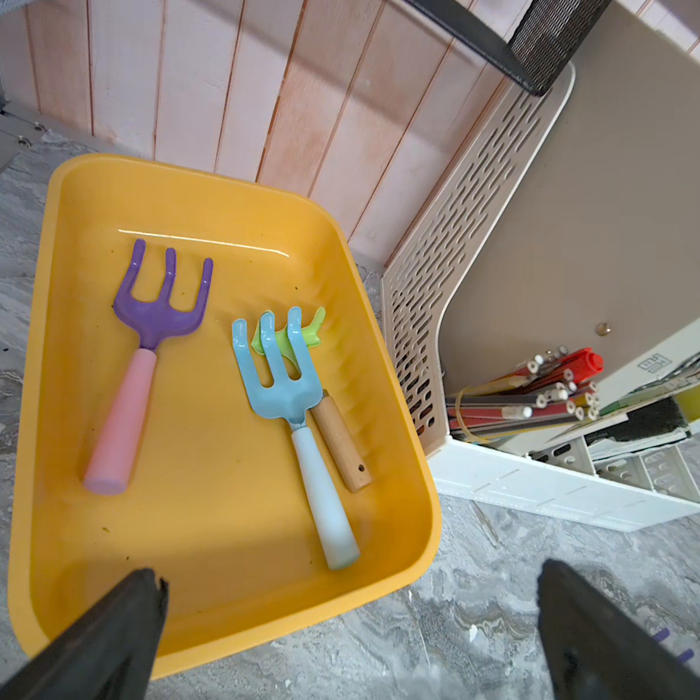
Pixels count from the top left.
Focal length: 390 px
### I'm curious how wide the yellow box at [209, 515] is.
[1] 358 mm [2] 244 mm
[2] 244 mm

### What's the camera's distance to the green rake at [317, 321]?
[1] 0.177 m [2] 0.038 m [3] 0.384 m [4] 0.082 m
[3] 0.384 m

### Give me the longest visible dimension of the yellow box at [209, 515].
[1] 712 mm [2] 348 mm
[2] 348 mm

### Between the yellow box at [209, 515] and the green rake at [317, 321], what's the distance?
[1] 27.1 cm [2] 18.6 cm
[2] 18.6 cm

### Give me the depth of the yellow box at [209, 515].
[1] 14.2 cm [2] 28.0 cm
[2] 28.0 cm

